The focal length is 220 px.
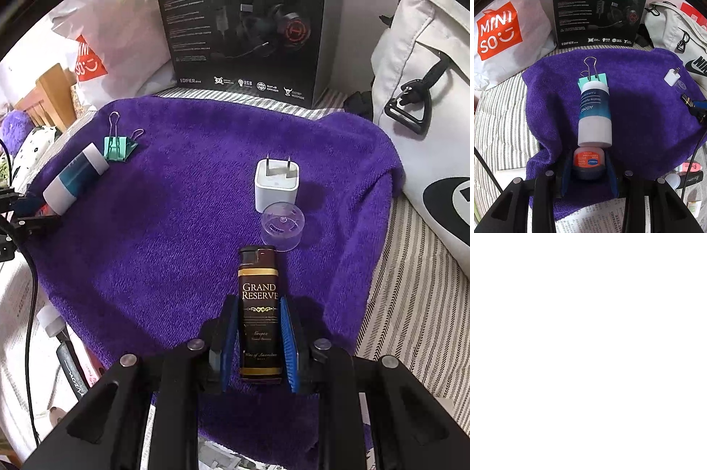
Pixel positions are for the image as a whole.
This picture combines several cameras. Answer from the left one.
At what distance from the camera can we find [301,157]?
0.550 feet

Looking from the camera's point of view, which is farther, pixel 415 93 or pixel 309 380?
pixel 415 93

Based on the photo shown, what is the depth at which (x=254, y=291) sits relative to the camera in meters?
0.120

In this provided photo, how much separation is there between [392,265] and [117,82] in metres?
0.405

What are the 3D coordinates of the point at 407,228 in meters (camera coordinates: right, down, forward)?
(0.138, -0.008, 0.140)

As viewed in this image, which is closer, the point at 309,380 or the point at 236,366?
the point at 309,380

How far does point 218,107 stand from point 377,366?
8.49 inches

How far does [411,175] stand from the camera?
122 mm

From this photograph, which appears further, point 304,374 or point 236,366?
point 236,366

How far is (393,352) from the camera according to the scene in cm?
10.1

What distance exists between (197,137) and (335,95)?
0.206m

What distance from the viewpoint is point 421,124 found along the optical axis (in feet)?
0.307

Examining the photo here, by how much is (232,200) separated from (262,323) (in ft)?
0.301

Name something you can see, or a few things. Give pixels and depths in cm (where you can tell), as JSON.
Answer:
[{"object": "towel", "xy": [168, 232], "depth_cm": 15.8}, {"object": "clear plastic cap", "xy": [283, 226]}, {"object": "tube", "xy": [76, 179], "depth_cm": 17.5}, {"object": "white charger plug", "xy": [276, 182], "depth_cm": 13.1}, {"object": "dark brown Grand Reserve lighter", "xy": [259, 311], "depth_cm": 11.4}]

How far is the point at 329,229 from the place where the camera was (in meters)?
0.141

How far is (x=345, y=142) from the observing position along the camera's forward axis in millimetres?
143

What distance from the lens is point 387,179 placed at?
11.7cm

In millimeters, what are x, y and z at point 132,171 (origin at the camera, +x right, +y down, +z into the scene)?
(-102, -63, 197)
